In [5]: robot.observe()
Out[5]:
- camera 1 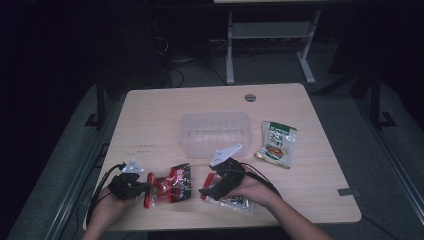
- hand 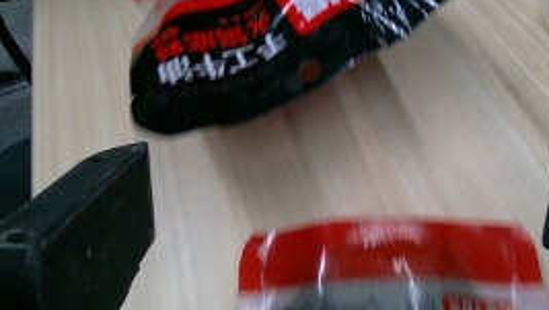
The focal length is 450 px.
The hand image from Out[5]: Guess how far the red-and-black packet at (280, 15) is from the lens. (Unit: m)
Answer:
0.145 m
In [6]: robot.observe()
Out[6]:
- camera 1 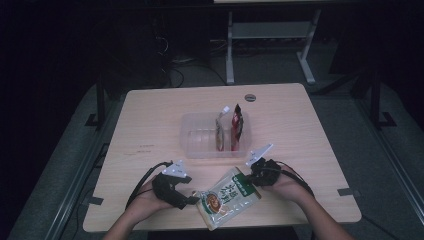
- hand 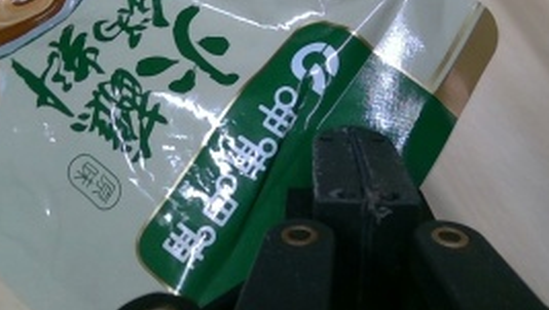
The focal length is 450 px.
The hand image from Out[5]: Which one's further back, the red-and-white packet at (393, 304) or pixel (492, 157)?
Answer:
Pixel (492, 157)
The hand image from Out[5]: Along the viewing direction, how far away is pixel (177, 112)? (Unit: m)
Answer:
0.144 m
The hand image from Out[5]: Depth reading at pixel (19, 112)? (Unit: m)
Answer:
1.147 m
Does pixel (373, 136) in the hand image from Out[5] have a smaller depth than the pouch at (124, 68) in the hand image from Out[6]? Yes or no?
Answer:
No
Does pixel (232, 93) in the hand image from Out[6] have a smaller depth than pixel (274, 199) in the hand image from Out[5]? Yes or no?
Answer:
Yes
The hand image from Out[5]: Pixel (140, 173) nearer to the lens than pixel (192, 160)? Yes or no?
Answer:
Yes
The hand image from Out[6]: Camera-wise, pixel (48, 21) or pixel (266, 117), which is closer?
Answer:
Pixel (266, 117)
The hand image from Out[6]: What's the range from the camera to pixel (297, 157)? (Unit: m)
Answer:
0.090 m
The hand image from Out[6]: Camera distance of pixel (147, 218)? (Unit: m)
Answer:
0.089 m
